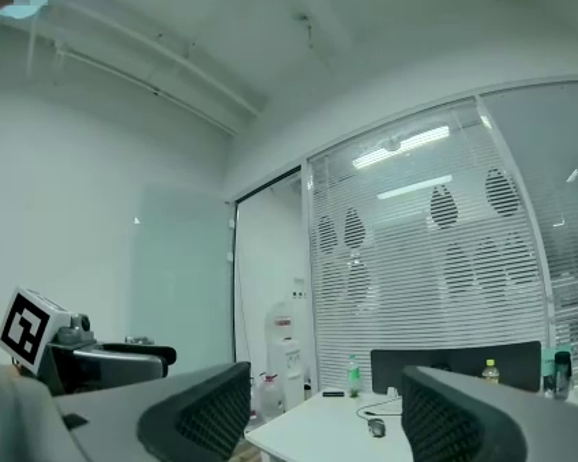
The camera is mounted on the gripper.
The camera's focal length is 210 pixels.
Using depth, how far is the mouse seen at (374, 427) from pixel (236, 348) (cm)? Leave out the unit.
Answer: 144.0
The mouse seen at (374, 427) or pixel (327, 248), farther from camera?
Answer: pixel (327, 248)
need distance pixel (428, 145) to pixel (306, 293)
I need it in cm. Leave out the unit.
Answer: 116.6
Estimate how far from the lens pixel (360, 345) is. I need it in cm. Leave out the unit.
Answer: 94.9
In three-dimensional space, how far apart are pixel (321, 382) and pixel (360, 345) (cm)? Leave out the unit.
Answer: 36.1
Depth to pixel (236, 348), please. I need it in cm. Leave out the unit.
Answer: 165.0
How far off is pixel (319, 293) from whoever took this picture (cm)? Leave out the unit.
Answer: 122.8
